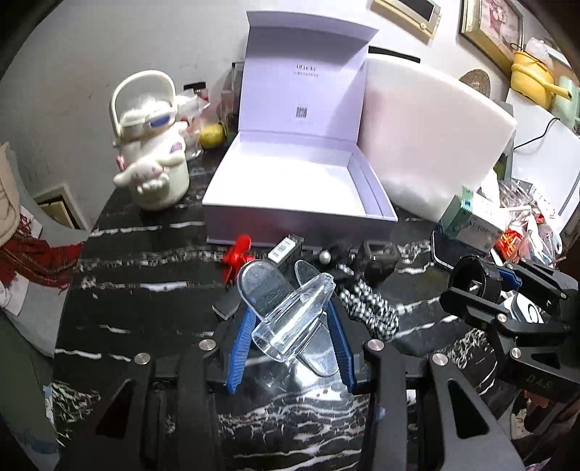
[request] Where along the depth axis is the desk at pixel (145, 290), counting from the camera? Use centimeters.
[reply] 20.6 centimeters
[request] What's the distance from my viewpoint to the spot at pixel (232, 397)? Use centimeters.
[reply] 15.1 centimeters
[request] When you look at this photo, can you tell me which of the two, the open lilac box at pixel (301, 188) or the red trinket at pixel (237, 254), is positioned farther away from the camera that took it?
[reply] the open lilac box
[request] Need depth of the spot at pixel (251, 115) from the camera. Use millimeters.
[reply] 351 millimeters
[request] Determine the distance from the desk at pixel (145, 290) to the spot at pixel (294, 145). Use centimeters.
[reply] 34.3 centimeters
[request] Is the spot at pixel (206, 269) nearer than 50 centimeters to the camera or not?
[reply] yes
